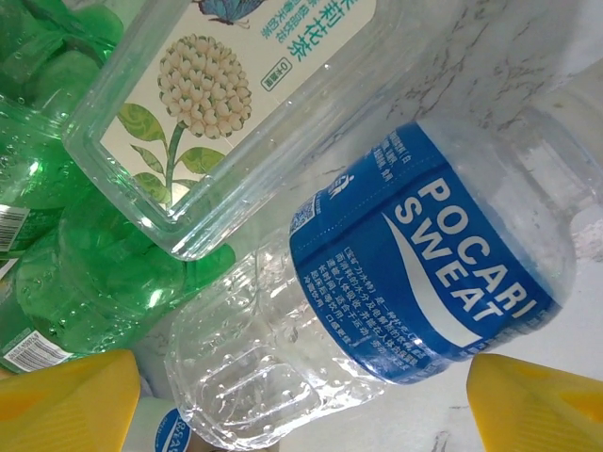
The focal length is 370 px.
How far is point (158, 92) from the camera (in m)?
0.091
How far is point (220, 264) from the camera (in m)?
0.144
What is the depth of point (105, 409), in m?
0.080
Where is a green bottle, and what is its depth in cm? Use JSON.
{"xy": [92, 284], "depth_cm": 13.1}
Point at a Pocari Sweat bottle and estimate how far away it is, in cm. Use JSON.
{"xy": [431, 256], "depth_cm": 7.9}
